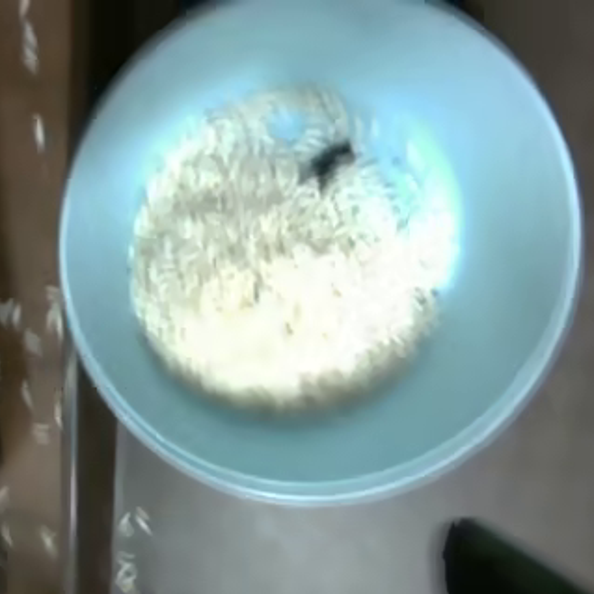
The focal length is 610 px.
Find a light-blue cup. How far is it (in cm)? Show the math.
Position in the image: (421, 71)
Endpoints: (60, 252), (580, 252)
Span in pixels = 580 − 60 = 520 px
Real span ≈ 12.1 cm
Distance = focal length × real span / span in pixels = 610 × 12.1 / 520 = 14.2 cm
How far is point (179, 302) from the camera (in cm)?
17.4
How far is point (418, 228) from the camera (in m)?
0.176
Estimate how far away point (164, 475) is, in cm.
20.9
